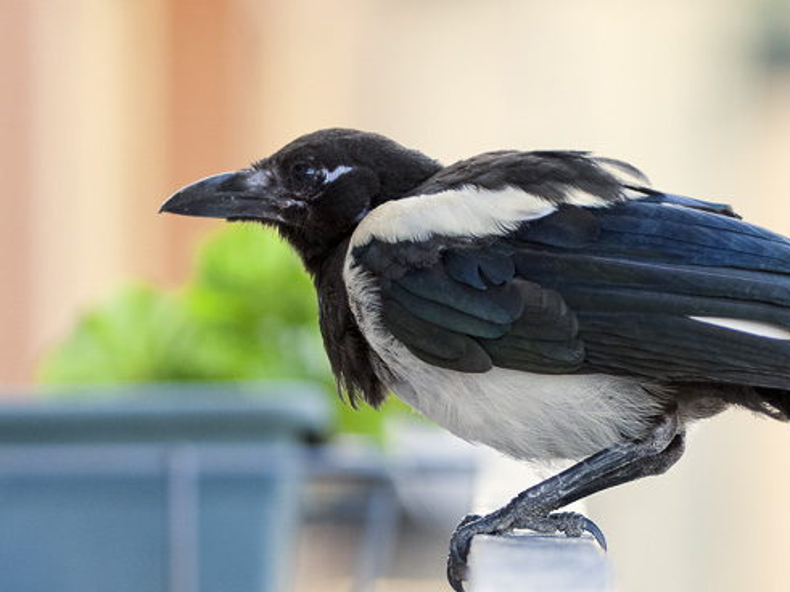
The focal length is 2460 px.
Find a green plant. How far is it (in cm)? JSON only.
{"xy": [208, 327], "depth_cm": 102.2}
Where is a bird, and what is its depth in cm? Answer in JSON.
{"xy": [604, 341], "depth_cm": 84.7}
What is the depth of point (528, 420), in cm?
87.7
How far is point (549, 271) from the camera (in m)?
0.867
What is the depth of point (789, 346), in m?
0.815
